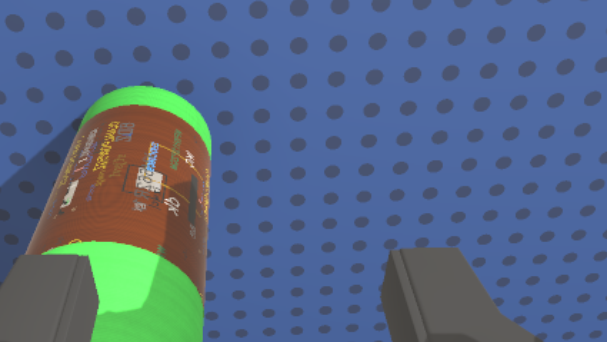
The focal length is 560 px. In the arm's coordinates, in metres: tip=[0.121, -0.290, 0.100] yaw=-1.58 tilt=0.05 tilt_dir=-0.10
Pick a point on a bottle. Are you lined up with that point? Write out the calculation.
Bottle: pixel (144, 289)
Going straight down, the gripper lands at: (233, 11)
Error right in the picture ≈ -0.023 m
Error up in the picture ≈ -0.033 m
Picture right, in the arm's axes = (cos(yaw), sin(yaw)) = (cos(-1.58), sin(-1.58)) = (-0.009, -1.000)
Picture up, in the arm's axes = (-sin(yaw), cos(yaw)) = (1.000, -0.009)
Move = error right · picture right + error up · picture up = -0.023 · (-0.009, -1.000) + (-0.033) · (1.000, -0.009) = (-0.033, 0.023) m
New position = tip + move = (0.121, -0.290) + (-0.033, 0.023) = (0.088, -0.267) m
Length of the move = √((-0.033)² + 0.023²) = 0.040 m
Lined up (within 0.02 m)? 0.040 ≥ 0.02, so no
